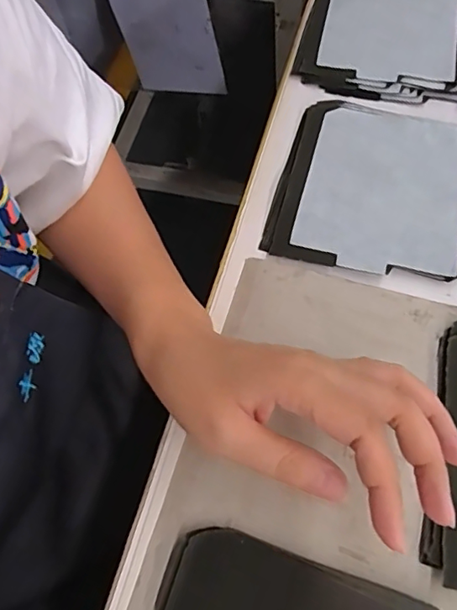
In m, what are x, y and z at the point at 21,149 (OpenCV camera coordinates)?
(-0.109, -0.082, 0.285)

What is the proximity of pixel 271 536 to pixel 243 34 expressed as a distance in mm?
1150

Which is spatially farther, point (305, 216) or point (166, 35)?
point (166, 35)

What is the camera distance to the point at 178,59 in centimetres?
79.6

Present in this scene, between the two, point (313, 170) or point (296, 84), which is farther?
point (296, 84)

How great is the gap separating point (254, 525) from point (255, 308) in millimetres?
125

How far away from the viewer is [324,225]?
346 mm

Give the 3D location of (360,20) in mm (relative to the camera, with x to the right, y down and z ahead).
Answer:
(107, -229, 416)

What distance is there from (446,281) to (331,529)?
16.4cm

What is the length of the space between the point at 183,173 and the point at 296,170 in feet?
2.532

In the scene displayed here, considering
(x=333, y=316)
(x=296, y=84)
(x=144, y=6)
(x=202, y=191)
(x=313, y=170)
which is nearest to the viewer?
(x=333, y=316)

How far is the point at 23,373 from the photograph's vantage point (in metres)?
0.305

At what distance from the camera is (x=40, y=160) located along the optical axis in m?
0.302

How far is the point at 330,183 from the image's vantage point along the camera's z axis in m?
0.360

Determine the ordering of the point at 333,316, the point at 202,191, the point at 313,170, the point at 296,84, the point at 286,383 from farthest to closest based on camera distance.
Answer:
the point at 202,191 > the point at 296,84 > the point at 313,170 > the point at 333,316 > the point at 286,383

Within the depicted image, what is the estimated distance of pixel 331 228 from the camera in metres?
0.345

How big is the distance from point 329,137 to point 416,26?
0.428 feet

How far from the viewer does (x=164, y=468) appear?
0.989 ft

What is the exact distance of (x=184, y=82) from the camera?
0.829m

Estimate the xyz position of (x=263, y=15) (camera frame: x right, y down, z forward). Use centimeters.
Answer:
(7.4, -61.1, 109.9)

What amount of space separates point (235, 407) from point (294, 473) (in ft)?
0.129

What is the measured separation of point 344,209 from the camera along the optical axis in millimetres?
350

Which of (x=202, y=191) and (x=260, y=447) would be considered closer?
(x=260, y=447)
